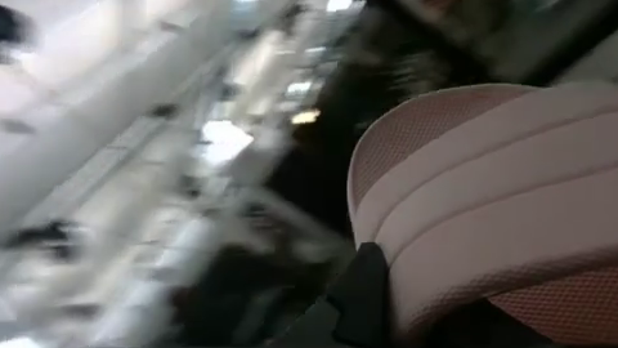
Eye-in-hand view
**Which object lies further away from the lens, the point at (327, 212) or the point at (237, 263)?**
the point at (327, 212)

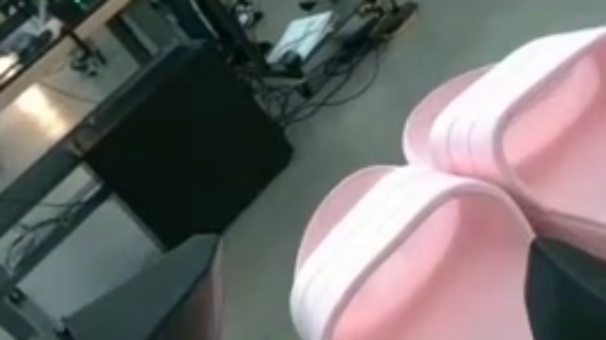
**Which object lies further away from the lens, the point at (577, 106) or the point at (597, 334)?**
the point at (577, 106)

